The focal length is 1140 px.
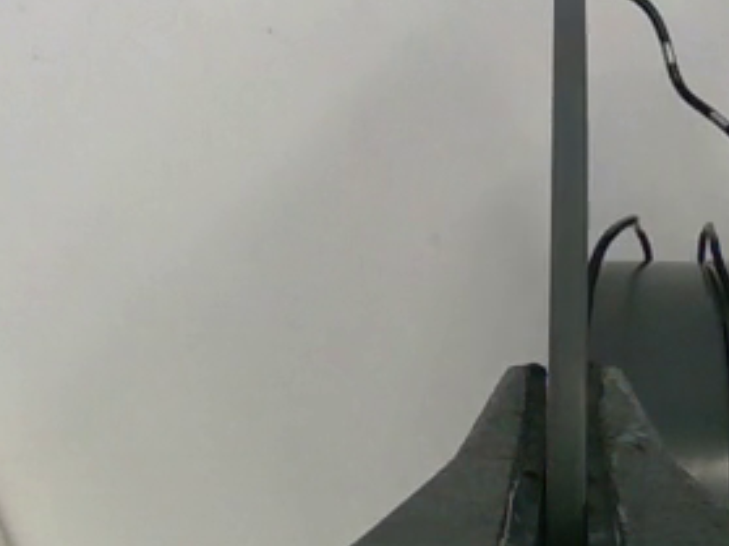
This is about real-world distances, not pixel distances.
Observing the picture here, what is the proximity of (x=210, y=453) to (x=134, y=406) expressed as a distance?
2.8cm

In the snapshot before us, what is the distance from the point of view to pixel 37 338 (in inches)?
14.44

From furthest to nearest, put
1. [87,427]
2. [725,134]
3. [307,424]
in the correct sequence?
[87,427]
[307,424]
[725,134]

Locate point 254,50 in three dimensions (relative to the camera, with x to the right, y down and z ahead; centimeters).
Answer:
(-3.2, -6.6, 35.6)

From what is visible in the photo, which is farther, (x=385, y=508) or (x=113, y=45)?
(x=113, y=45)

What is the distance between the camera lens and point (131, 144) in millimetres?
366

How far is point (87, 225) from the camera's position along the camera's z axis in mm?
367

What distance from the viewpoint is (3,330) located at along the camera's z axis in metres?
0.371

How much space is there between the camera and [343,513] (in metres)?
0.325

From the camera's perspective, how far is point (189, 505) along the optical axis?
0.342 meters

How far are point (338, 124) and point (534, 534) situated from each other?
26.1cm

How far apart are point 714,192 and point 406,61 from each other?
0.323ft

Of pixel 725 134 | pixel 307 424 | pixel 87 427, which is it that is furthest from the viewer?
pixel 87 427

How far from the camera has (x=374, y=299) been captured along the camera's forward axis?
33.1 centimetres

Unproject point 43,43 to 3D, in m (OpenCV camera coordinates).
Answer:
(-0.099, -0.071, 0.382)

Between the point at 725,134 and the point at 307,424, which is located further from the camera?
the point at 307,424

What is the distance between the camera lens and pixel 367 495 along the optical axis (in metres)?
0.324

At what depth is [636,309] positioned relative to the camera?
0.183 metres

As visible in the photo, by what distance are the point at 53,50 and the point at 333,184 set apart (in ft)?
0.343

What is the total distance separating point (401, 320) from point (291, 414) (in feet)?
0.135

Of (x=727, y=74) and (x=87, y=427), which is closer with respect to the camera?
(x=727, y=74)

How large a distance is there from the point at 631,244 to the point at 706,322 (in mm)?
130

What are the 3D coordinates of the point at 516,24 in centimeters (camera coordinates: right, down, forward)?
(4.3, -7.1, 32.8)
